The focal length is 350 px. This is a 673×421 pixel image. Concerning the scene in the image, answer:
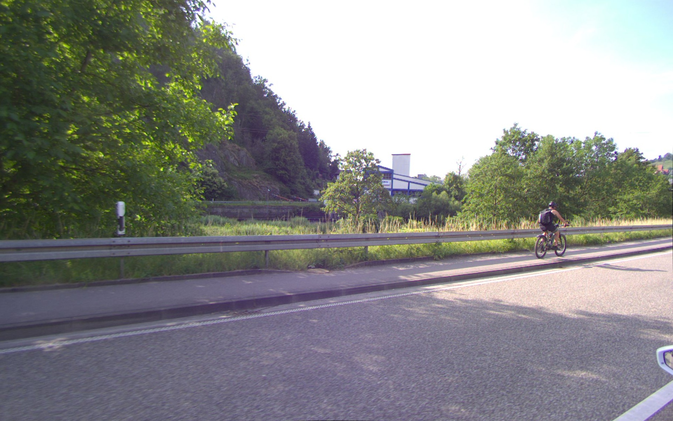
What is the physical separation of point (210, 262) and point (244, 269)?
68 centimetres

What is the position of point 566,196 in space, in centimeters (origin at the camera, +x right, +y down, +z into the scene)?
(2398, -162, 3634)

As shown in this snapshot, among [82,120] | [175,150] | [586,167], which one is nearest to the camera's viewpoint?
[82,120]

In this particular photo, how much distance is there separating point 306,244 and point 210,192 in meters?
76.4

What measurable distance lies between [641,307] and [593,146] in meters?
45.5

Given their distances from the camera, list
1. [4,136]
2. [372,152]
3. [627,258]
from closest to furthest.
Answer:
1. [4,136]
2. [627,258]
3. [372,152]

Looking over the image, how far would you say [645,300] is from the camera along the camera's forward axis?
6159 mm

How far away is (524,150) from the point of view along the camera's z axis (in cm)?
4085

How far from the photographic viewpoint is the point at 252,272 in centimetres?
696

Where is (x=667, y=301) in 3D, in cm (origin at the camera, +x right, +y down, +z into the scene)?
(586, 151, 616)

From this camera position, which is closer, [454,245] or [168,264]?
[168,264]

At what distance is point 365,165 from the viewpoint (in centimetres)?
3013

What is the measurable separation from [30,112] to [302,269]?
586 centimetres

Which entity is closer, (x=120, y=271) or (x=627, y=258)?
(x=120, y=271)

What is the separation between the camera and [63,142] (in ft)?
19.6

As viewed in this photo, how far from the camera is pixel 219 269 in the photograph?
6732 mm

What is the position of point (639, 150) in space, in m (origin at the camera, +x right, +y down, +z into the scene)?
(61.49, -12.26, 70.61)

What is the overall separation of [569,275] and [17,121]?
11952mm

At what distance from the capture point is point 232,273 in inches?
266

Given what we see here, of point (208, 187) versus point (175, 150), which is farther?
point (208, 187)

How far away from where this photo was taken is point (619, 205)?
49.8 metres

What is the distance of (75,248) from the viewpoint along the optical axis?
5.56 m

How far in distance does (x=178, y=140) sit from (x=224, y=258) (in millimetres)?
4029
